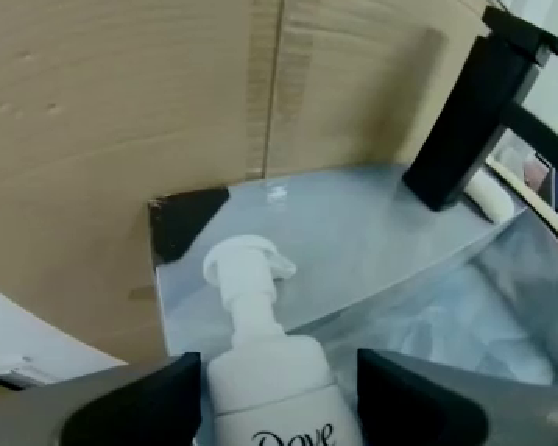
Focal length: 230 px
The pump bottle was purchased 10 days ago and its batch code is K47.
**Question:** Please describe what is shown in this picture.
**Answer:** A white Dove pump bottle is seen between dark gripper fingers, in front of a grey basin with a black tap-like fixture and a brown cardboard-like panel behind it.

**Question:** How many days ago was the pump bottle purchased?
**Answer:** The pump bottle was purchased 10 days ago.

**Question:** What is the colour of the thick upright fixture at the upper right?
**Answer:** Black

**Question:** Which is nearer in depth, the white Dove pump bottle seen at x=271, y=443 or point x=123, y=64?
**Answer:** white Dove pump bottle seen at x=271, y=443

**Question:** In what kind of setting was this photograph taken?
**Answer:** At a grey sink or basin

